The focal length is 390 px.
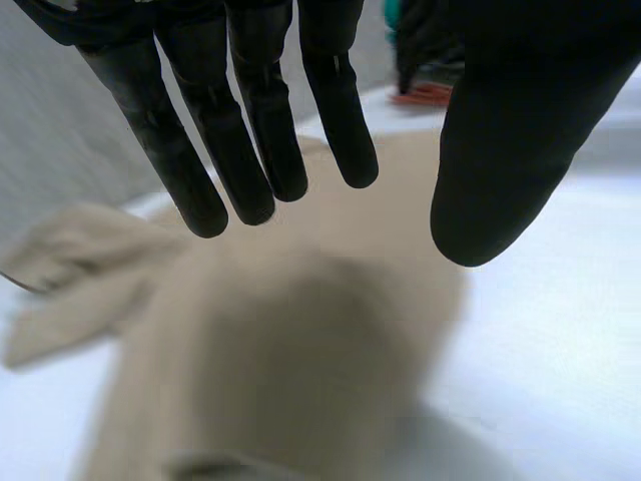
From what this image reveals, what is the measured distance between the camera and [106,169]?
654 millimetres

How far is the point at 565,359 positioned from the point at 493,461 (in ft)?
0.213

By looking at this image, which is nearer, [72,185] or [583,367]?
[583,367]

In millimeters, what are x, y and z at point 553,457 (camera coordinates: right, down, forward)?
(95, 87, 159)

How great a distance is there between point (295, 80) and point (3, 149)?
20.67 inches

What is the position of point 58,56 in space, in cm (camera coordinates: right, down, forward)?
(-39.4, -28.1, 58.4)

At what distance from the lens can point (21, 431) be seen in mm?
255

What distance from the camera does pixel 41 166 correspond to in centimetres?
60.0

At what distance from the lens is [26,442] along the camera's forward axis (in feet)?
0.802

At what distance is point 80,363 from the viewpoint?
0.989 feet

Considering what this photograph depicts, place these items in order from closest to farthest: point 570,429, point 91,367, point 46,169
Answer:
point 570,429, point 91,367, point 46,169

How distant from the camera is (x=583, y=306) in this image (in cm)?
21.1

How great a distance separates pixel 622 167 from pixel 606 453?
239mm

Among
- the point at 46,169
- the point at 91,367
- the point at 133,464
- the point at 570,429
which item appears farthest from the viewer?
the point at 46,169

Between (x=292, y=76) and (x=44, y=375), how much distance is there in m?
0.704

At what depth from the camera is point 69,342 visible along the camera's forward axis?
32.8 centimetres

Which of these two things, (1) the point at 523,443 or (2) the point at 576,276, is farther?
(2) the point at 576,276

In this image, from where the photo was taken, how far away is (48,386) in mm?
289

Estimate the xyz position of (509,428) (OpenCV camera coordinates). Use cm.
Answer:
(8.3, 8.2, 17.3)

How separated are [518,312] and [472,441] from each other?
8.2cm

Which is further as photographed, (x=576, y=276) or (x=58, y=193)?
(x=58, y=193)

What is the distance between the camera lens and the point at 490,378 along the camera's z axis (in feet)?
0.639

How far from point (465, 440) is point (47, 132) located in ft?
2.269
